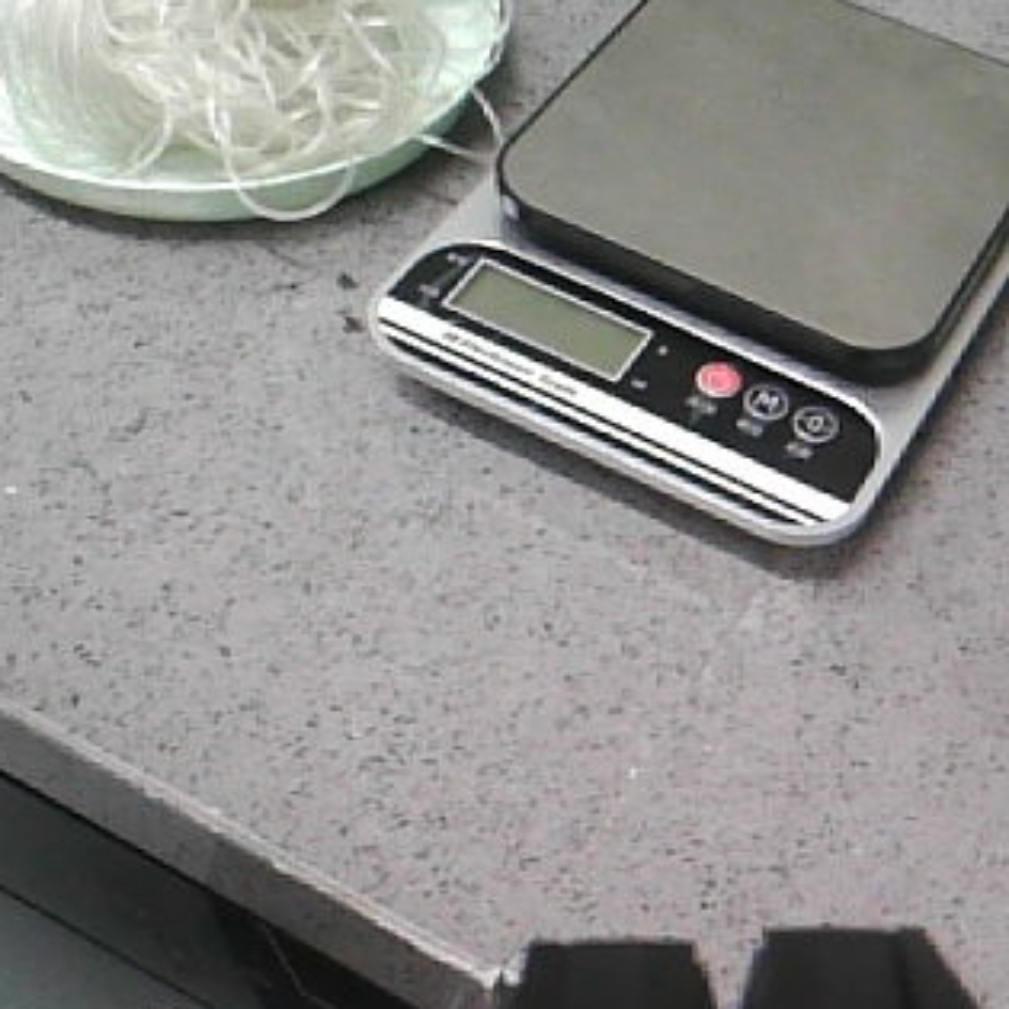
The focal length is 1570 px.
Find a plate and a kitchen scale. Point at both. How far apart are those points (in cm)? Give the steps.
Plate: pixel (184, 184), depth ~ 46.1 cm
Kitchen scale: pixel (719, 277), depth ~ 43.3 cm
Offset in the image plane ~ 15.8 cm
Depth offset = 46.1 - 43.3 = 2.8 cm
Straight-line distance = sqrt(offset in the image plane**2 + depth offset**2) = sqrt(15.8**2 + 2.8**2) = 16.0 cm
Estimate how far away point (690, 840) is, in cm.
37.3
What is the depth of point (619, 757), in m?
0.384
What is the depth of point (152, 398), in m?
0.431
